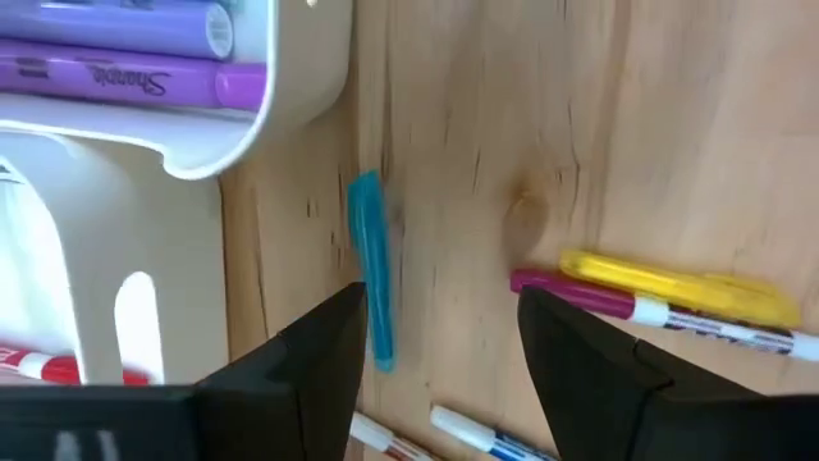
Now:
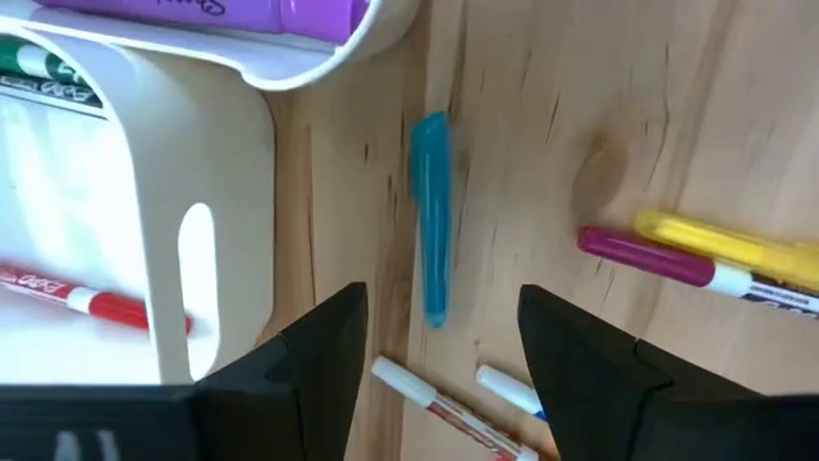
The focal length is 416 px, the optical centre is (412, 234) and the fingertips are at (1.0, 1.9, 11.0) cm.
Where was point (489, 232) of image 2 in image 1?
[429, 276]
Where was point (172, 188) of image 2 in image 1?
[107, 258]
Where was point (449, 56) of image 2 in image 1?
[378, 118]
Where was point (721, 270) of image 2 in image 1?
[640, 303]
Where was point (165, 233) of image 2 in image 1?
[100, 300]
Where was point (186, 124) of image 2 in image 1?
[120, 199]
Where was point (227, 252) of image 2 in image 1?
[169, 315]
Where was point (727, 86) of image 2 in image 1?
[626, 138]
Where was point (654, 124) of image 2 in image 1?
[567, 173]
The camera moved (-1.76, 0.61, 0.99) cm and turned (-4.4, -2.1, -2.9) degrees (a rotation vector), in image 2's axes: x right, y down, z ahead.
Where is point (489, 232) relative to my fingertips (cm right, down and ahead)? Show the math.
Same point in image 1: (429, 276)
Lens distortion: small
With the camera's turn undone = (429, 276) rotated by (4.4, 2.1, 2.9) degrees = (443, 245)
Parallax in x = 443 - 489 = -46 px
Pixels from centre = 443 - 412 = 31 px
Depth = (focal length × move right - pixels from centre × move ahead) / parallax = (416 × (-1.76) - 31 × 0.99) / (-46) = (-732.16 - 30.69) / (-46) = -762.85 / (-46) = 16.6 cm
Right of the camera = (x - centre x) × depth / focal length = (489 - 412) × 16.6 / 416 = 3.1 cm
Down from the camera = (y - centre y) × depth / focal length = (232 - 234) × 16.6 / 416 = -0.1 cm
From the fingertips = (right, down, depth) - fingertips = (3.1, -0.1, 16.6) - (1.0, 1.9, 11.0) = (2.1, -2.0, 5.6) cm
Is that point where the fingertips would close? no
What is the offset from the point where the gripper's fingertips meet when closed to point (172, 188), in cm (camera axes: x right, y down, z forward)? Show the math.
Same point in image 1: (107, 258)
Lens distortion: small
With the camera's turn undone = (107, 258) rotated by (4.4, 2.1, 2.9) degrees = (130, 211)
Parallax in x = 130 - 172 = -42 px
Pixels from centre = 130 - 412 = -282 px
Depth = (focal length × move right - pixels from centre × move ahead) / parallax = (416 × (-1.76) - (-282) × 0.99) / (-42) = (-732.16 - (-279.18)) / (-42) = -452.98 / (-42) = 10.8 cm
Right of the camera = (x - centre x) × depth / focal length = (172 - 412) × 10.8 / 416 = -6.2 cm
Down from the camera = (y - centre y) × depth / focal length = (188 - 234) × 10.8 / 416 = -1.2 cm
From the fingertips = (right, down, depth) - fingertips = (-6.2, -1.2, 10.8) - (1.0, 1.9, 11.0) = (-7.2, -3.1, -0.2) cm
Is that point where the fingertips would close? no
